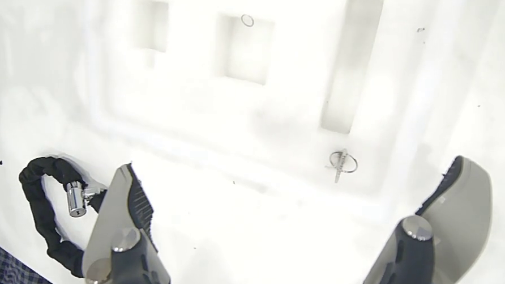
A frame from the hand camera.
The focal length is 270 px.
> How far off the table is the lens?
23.7 centimeters
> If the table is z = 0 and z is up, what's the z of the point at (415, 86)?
3.4 centimeters
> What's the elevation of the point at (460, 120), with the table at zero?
0.0 centimeters
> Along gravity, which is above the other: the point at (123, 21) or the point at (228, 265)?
the point at (123, 21)
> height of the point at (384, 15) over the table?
3.1 centimeters
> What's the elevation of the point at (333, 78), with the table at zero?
2.9 centimeters
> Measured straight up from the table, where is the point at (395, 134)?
3.5 centimeters
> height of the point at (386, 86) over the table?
3.2 centimeters
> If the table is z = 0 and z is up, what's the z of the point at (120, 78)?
3.2 centimeters
